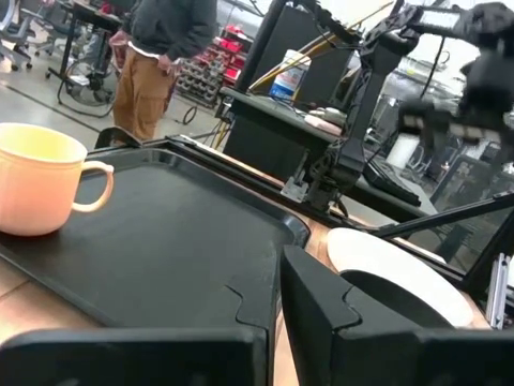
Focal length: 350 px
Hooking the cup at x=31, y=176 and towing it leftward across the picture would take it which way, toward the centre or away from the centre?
away from the centre

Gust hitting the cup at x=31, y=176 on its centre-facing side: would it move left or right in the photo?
left

